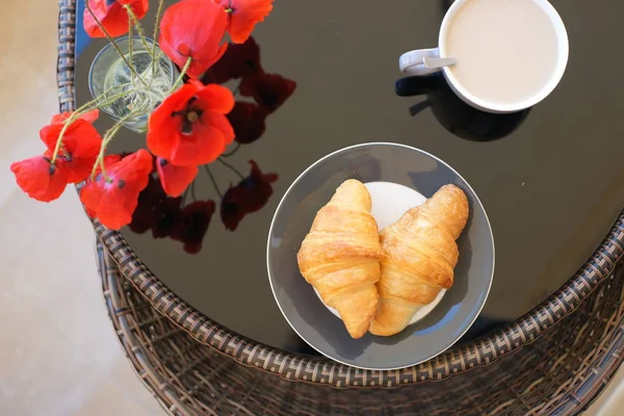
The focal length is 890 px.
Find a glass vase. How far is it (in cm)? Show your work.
Position in the image: (128, 81)
Edges: (124, 125), (138, 36)
Size in pixels = √((138 - 124)² + (125 - 36)²) = 90 px
True size ≈ 7.8 cm
Distance from the camera = focal length · true size / size in pixels = 890 · 7.8 / 90 = 77.1 cm
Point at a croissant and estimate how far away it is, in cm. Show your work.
Position in the image: (344, 256)
Edges: (342, 183), (353, 337)
Size in pixels = √((353 - 342)² + (337 - 183)²) = 154 px
True size ≈ 13.2 cm
Distance from the camera = focal length · true size / size in pixels = 890 · 13.2 / 154 = 76.3 cm
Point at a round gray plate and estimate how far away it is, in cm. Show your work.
Position in the image: (313, 308)
Edges: (311, 166), (444, 349)
Size in pixels = √((444 - 311)² + (349 - 166)²) = 226 px
True size ≈ 20.3 cm
Distance from the camera = focal length · true size / size in pixels = 890 · 20.3 / 226 = 79.9 cm
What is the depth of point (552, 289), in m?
0.806
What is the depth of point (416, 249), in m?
0.755
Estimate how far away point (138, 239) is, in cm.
81.8
